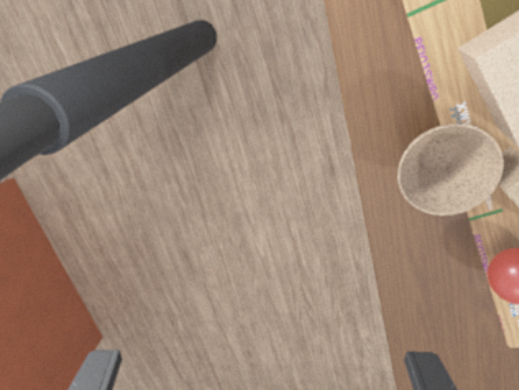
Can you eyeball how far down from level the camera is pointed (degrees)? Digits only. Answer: 62
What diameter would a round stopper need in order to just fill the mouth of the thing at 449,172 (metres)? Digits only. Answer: 0.097
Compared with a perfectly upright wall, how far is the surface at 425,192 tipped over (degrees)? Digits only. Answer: 30
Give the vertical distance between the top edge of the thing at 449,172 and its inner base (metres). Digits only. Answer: 0.053
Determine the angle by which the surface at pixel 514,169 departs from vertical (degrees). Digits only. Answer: 0
